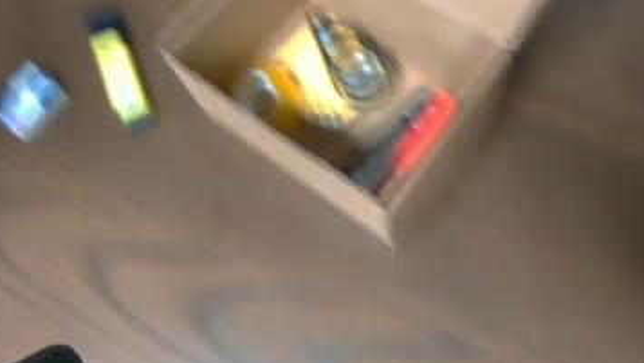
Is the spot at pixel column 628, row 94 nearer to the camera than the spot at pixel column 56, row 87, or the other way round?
the spot at pixel column 628, row 94
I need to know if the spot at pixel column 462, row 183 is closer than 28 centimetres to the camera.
no
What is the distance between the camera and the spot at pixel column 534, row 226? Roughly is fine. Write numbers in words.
forty-two centimetres
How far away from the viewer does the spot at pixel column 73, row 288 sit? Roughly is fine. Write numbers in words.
forty-six centimetres
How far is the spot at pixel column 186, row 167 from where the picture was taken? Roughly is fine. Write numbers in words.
forty-eight centimetres
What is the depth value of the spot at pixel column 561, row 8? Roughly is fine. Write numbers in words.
forty-eight centimetres
